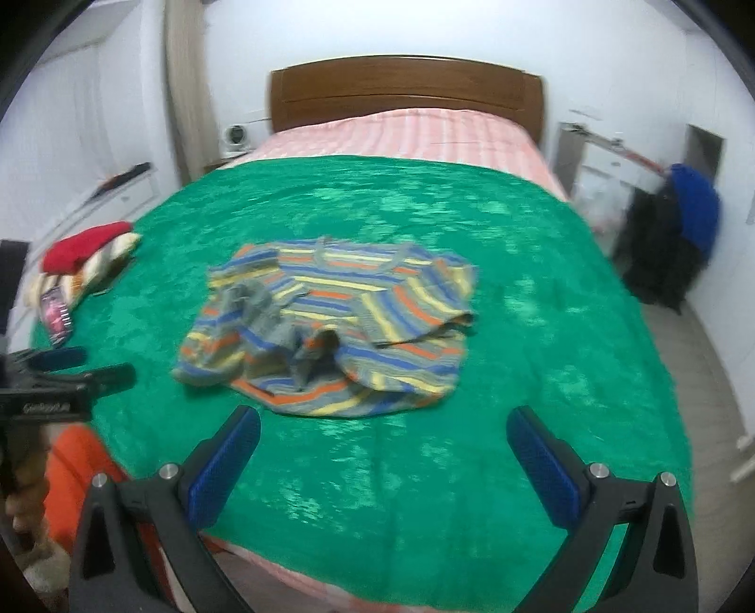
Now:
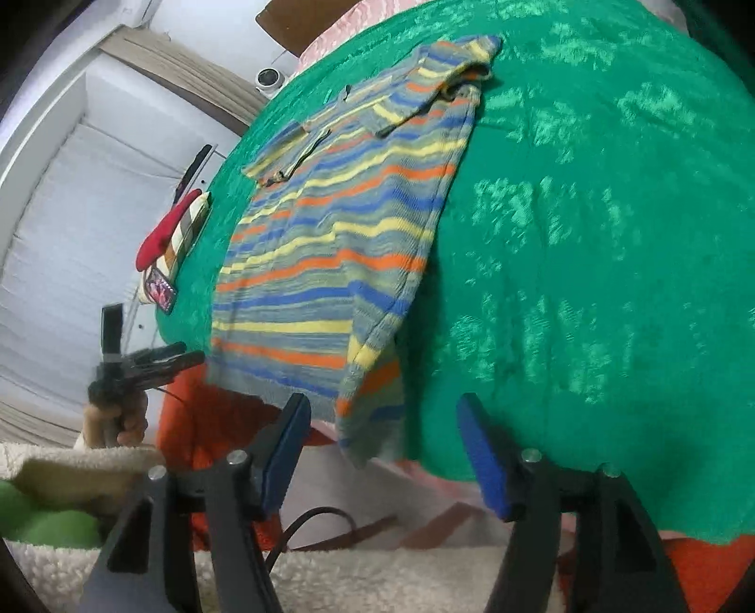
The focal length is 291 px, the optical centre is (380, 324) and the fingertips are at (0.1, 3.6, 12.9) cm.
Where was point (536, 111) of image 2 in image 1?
[493, 375]
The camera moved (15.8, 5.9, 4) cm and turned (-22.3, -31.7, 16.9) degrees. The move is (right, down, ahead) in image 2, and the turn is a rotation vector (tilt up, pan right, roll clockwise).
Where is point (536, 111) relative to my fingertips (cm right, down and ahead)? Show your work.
Match in image 1: (493, 375)
Lens distortion: too large to triangulate
Depth by eye ≈ 14.8 cm
Right of the camera ≈ 11.5 cm
Down from the camera ≈ -15.7 cm
From the fingertips = (right, down, depth) - fingertips = (11.5, -15.7, 14.8) - (0.1, 3.6, 12.9) = (11.4, -19.3, 1.9) cm
If I closed now, would that point be between the fingertips? no
